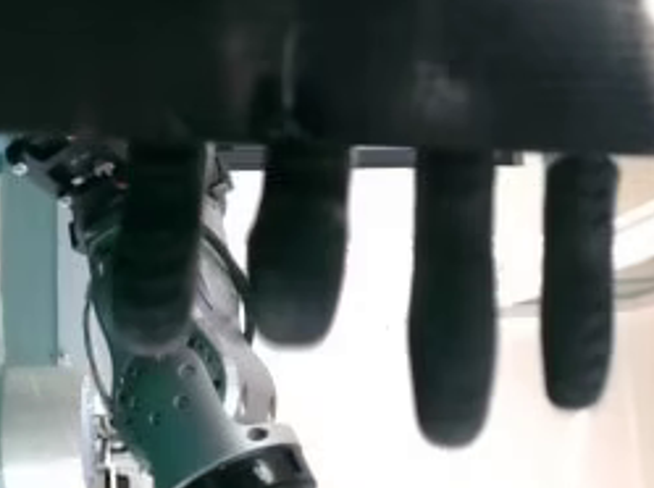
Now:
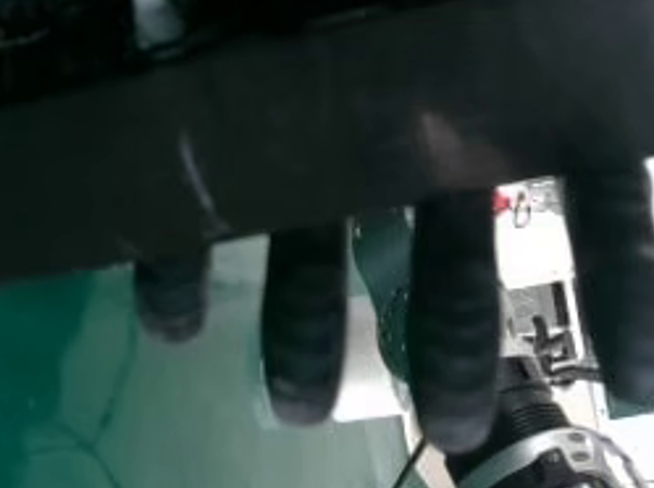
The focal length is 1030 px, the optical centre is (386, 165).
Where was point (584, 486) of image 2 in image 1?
out of view
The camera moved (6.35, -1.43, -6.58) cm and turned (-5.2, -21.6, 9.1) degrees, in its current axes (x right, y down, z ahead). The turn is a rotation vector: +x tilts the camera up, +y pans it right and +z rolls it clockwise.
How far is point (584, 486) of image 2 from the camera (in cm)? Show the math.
Match in image 1: out of view, so can't triangulate
Estimated depth ≈ 38.0 cm
